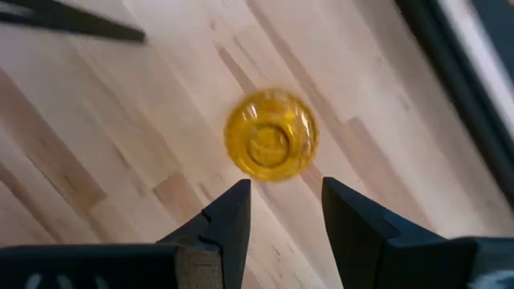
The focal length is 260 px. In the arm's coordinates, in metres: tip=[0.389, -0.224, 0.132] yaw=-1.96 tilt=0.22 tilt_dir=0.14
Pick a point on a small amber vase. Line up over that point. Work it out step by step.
Small amber vase: pixel (271, 144)
Where the gripper would land: (289, 165)
Error right in the image ≈ -0.011 m
Error up in the image ≈ 0.013 m
Image right, in the arm's axes = (cos(yaw), sin(yaw)) = (cos(-1.96), sin(-1.96)) = (-0.379, -0.925)
Image up, in the arm's axes = (-sin(yaw), cos(yaw)) = (0.925, -0.379)
Move = error right × image right + error up × image up = -0.011 × (-0.379, -0.925) + 0.013 × (0.925, -0.379) = (0.016, 0.005) m
Goal = tip + move = (0.389, -0.224) + (0.016, 0.005) = (0.405, -0.219) m
Length of the move = √(0.016² + 0.005²) = 0.017 m
Lined up to begin with (within 0.02 m)? 0.017 < 0.02, so yes
